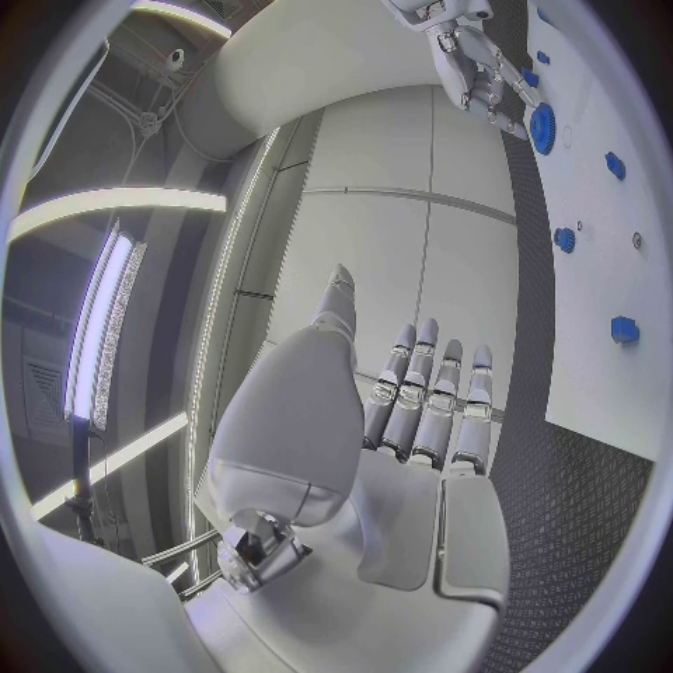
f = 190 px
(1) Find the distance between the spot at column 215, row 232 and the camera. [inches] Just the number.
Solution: 58.9
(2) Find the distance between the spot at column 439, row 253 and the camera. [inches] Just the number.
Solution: 31.6
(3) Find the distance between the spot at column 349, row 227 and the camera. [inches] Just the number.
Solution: 39.7
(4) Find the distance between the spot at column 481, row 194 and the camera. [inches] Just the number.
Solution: 28.0
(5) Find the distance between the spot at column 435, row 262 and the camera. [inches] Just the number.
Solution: 31.8
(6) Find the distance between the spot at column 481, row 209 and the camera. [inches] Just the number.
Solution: 28.1
